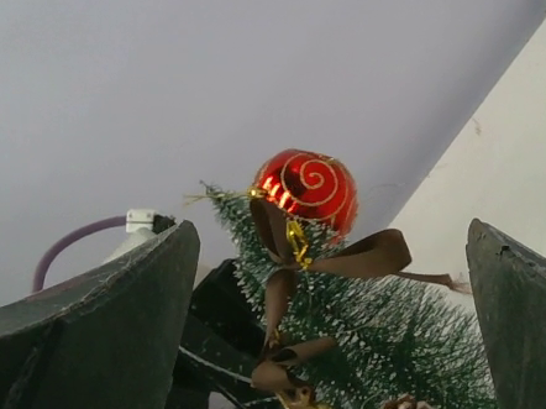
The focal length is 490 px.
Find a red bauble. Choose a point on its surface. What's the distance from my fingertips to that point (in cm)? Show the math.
Where the fingertips would meet: at (333, 233), depth ~ 14.9 cm
Red bauble: at (305, 182), depth ~ 26.7 cm
Ahead = object depth - fingertip depth = 26.7 - 14.9 = 11.8 cm
Right of the fingertips ~ -1.8 cm
Down from the fingertips ~ -1.2 cm
Total distance = sqrt(ahead**2 + right**2 + down**2) = sqrt(11.8**2 + (-1.8)**2 + (-1.2)**2) = 12.0 cm
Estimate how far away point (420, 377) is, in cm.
25.6
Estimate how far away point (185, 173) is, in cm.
72.5
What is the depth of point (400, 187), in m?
0.868
